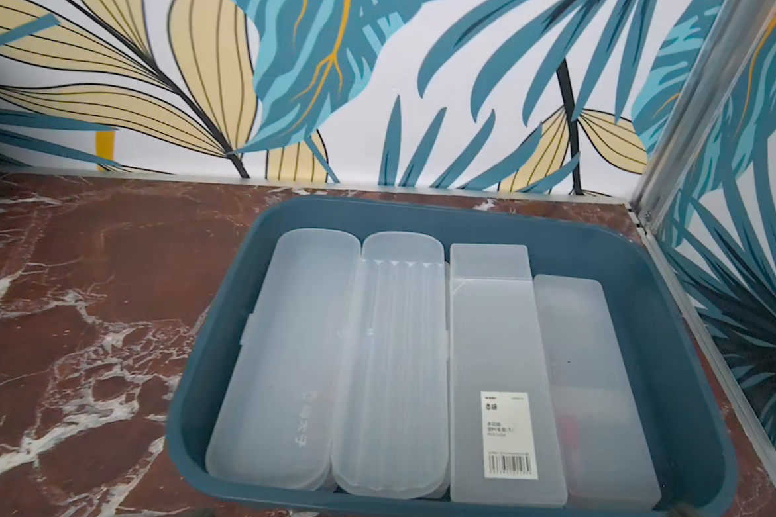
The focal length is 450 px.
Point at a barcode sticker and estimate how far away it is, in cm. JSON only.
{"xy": [505, 433], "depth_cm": 29.1}
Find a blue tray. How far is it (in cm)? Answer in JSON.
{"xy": [680, 378], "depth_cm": 33.5}
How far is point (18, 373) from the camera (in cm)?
34.4
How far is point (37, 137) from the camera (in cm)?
50.7
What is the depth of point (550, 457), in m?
0.282
